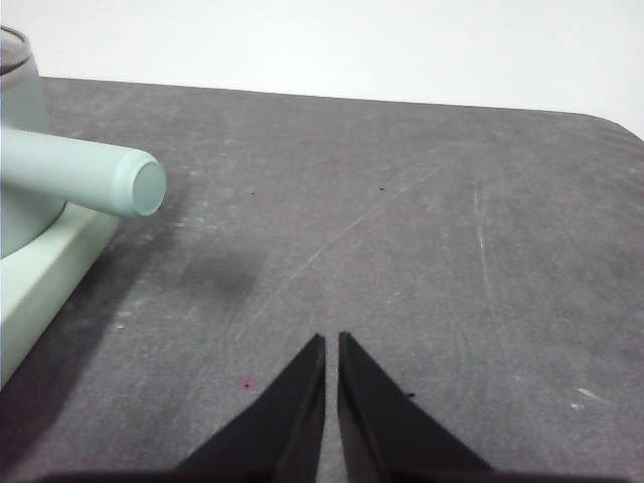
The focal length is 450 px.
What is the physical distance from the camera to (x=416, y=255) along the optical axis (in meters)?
0.36

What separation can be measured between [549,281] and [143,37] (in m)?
0.61

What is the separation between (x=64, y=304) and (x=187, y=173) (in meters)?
0.19

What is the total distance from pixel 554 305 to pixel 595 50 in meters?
0.51

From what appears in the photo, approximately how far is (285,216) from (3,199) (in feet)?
0.69

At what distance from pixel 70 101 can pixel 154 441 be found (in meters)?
0.53

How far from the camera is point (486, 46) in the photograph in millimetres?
650

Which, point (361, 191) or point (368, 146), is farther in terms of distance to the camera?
point (368, 146)

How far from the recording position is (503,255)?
0.37 m

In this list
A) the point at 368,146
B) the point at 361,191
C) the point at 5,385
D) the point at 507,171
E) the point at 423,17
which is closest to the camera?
the point at 5,385

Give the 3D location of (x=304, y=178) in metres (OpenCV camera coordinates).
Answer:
(-0.026, -0.062, 0.458)

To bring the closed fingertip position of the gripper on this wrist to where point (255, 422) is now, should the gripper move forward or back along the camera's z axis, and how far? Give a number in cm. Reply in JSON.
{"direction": "back", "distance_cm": 4.4}

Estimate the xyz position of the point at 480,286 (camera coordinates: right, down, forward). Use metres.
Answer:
(0.110, 0.034, 0.334)

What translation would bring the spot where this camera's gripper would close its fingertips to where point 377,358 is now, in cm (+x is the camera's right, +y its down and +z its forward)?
(2.7, 4.1, 14.6)

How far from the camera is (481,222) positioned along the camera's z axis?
0.41 metres

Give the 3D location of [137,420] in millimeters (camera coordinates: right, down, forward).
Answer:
(-95, 89, 226)

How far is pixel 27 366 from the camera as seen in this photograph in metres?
0.25

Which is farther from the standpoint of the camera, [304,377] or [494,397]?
[494,397]

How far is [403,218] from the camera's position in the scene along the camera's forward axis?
0.41 meters

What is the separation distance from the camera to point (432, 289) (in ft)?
1.07

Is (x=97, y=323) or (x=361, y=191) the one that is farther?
(x=361, y=191)

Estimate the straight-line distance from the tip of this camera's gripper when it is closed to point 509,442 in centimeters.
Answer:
15.8

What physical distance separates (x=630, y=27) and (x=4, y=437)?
0.81m

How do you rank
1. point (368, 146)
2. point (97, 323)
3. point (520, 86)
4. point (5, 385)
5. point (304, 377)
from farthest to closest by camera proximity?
1. point (520, 86)
2. point (368, 146)
3. point (97, 323)
4. point (5, 385)
5. point (304, 377)

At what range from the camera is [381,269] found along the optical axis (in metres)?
0.34

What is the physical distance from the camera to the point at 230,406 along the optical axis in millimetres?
236

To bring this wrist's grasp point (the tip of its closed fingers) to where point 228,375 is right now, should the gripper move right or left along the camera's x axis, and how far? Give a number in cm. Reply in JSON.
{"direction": "left", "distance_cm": 5.7}
